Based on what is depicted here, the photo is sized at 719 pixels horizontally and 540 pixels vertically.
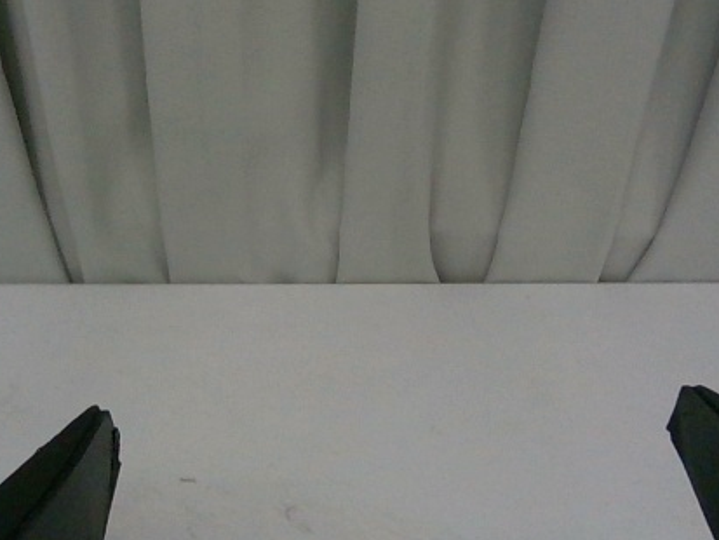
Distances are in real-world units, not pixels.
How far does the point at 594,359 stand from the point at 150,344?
339mm

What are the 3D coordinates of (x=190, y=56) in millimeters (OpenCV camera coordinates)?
(-115, -145, 461)

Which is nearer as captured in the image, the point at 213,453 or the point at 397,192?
the point at 213,453

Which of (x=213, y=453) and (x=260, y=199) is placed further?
(x=260, y=199)

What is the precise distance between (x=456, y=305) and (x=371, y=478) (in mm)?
203

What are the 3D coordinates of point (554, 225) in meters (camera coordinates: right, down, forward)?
(0.154, -0.035, 0.563)

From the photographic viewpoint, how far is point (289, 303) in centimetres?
58.5

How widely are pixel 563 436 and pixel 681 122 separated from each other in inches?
9.71

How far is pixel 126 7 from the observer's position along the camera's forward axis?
0.456 meters

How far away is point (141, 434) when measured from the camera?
451 mm

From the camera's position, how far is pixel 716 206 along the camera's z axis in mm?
559

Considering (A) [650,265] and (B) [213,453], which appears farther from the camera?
(A) [650,265]

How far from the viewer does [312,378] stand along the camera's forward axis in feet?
1.656

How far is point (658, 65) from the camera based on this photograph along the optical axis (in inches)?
19.24

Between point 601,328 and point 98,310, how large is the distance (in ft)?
1.346

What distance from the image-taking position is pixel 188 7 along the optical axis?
1.443ft

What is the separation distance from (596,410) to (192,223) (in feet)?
1.095

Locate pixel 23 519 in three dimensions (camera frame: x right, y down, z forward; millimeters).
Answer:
(-38, 28, 76)

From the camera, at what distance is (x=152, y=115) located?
19.19 inches

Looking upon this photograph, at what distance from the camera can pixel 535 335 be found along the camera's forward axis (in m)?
0.560

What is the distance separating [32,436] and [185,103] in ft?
0.820
